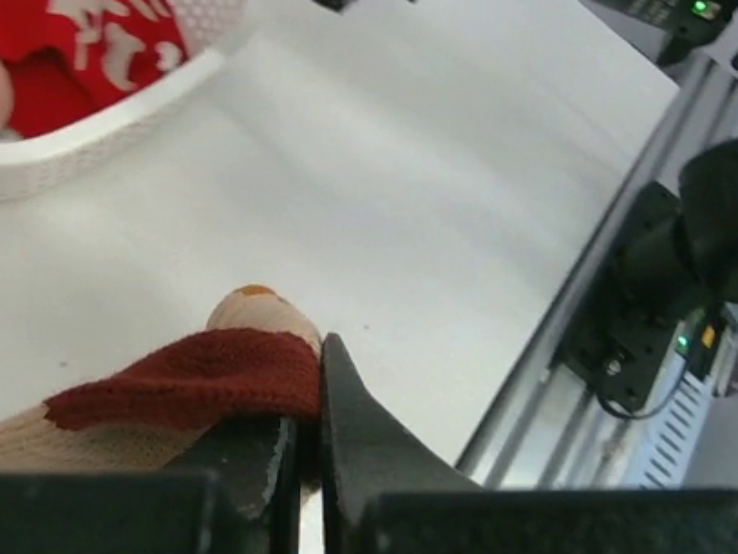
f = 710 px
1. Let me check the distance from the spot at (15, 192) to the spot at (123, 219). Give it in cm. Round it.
Approximately 6 centimetres.
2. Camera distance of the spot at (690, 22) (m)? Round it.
0.27 metres or so.
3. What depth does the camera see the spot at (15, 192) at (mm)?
The spot at (15, 192) sits about 368 millimetres away.
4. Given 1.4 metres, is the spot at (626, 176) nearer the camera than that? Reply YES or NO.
YES
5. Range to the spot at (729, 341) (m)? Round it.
Estimated at 0.56 metres.
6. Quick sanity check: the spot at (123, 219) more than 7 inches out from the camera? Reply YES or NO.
YES
